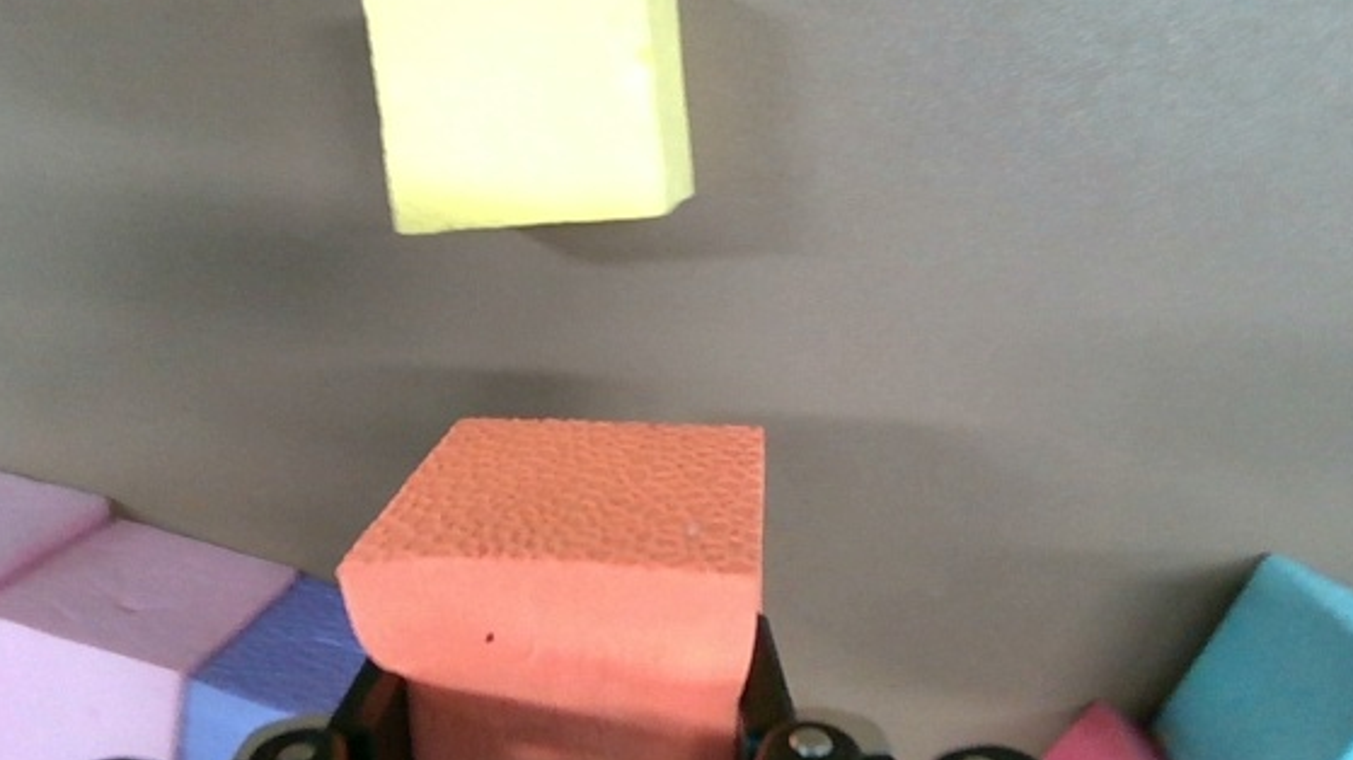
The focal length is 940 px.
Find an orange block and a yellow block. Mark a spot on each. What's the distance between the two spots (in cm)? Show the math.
Orange block: at (562, 574), depth: about 12.6 cm
Yellow block: at (528, 49), depth: about 19.1 cm
Gap in the image plane: about 9.0 cm
Depth gap = 19.1 - 12.6 = 6.5 cm
Straight-line distance = sqrt(gap in the image plane^2 + depth gap^2) = sqrt(9.0^2 + 6.5^2) = 11.1 cm
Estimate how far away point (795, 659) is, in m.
0.274
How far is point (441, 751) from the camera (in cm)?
13.5
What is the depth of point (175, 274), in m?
0.281
